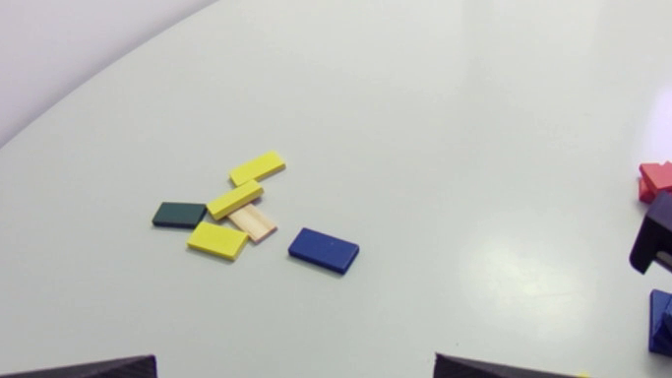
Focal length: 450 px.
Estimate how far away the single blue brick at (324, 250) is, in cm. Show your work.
Actual span ~ 4.2 cm
Endpoints: (293, 239), (352, 261)
Span in the image = sqrt((352 - 293)**2 + (261 - 239)**2) = 63 px
Distance from the camera = focal length * actual span / span in the image = 450 * 4.2 / 63 = 30.0 cm
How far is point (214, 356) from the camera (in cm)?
25.9
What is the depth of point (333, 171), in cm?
33.7
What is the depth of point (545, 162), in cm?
29.9
